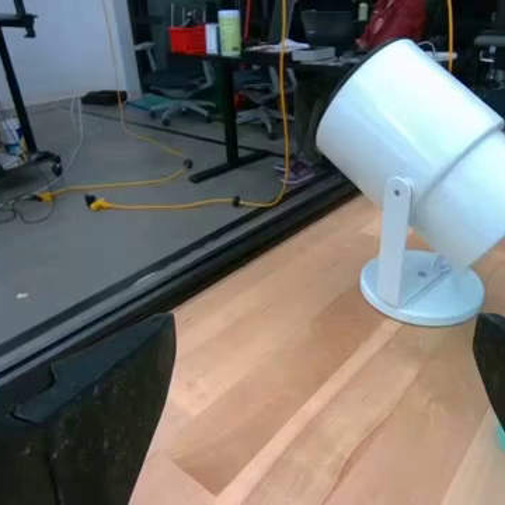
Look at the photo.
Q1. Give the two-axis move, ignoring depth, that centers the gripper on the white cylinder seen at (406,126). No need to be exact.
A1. 7 cm right, 3 cm up.

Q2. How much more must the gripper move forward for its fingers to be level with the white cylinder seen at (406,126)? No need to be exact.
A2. 22 cm.

